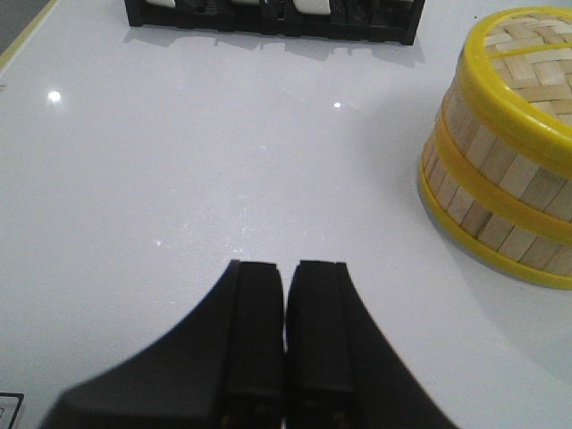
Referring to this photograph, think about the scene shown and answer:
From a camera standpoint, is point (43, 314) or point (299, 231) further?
point (299, 231)

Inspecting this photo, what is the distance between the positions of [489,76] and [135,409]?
33.2 cm

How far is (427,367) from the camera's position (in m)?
0.318

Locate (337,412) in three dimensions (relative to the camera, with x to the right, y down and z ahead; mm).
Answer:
(9, 37, 75)

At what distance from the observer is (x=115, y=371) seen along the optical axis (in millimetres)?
71

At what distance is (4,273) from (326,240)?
0.262m

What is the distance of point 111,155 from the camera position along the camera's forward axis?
0.443m

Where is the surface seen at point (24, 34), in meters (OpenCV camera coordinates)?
(-0.354, -0.216, 0.595)

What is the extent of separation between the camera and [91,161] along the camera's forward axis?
0.437 m

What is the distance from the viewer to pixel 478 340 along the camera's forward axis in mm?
334

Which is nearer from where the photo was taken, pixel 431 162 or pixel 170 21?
pixel 431 162

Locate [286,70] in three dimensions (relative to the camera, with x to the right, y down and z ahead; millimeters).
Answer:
(0, -162, 570)

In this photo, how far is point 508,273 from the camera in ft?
1.230

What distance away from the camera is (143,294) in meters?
0.343

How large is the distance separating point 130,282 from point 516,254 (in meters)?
0.312

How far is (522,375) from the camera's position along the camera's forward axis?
318 mm

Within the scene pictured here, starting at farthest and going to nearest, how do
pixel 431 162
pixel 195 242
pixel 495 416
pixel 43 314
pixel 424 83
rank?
pixel 424 83 → pixel 431 162 → pixel 195 242 → pixel 43 314 → pixel 495 416

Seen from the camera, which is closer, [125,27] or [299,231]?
[299,231]

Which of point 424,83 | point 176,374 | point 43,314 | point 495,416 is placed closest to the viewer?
point 176,374

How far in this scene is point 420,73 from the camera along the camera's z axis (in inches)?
22.85

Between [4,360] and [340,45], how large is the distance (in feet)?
1.732

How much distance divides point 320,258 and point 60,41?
18.44 inches

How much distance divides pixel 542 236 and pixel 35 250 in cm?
40.3
